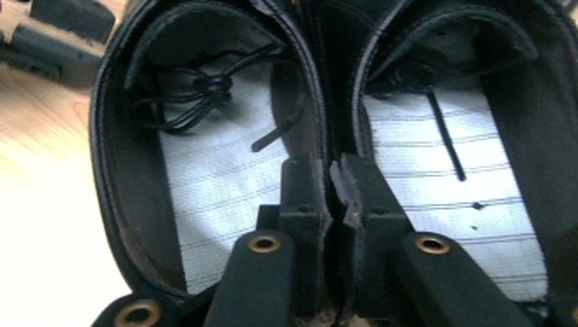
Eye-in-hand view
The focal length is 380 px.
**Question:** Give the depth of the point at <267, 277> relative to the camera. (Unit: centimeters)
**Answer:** 6.3 centimeters.

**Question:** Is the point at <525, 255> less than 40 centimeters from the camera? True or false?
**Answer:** True.

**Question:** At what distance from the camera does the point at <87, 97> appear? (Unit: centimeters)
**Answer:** 23.1 centimeters.

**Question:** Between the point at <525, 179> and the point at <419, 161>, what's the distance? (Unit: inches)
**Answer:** 1.9 inches.

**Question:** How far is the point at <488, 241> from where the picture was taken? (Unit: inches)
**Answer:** 7.0 inches.

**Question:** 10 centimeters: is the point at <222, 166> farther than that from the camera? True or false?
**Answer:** True.

